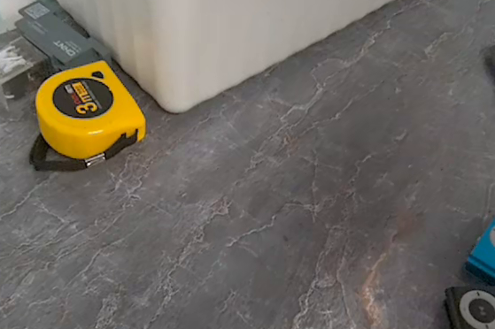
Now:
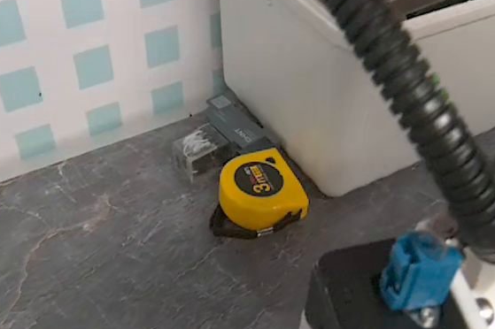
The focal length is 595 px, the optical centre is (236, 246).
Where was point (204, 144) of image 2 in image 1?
[18, 62]
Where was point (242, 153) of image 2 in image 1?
[63, 69]
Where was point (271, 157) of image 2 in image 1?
[98, 72]
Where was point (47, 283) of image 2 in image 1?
out of view
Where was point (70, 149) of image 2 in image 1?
out of view
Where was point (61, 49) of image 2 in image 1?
out of view
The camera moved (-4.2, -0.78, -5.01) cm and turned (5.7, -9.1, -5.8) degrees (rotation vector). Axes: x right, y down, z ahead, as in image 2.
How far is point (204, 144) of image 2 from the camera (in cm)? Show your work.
Match in image 1: (18, 62)
Lens distortion: small, but non-square pixels can throw off triangulation
Estimated depth ≈ 44.6 cm
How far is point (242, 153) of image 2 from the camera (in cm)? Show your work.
Match in image 1: (63, 69)
Lens distortion: small, but non-square pixels can throw off triangulation
Estimated depth ≈ 44.3 cm
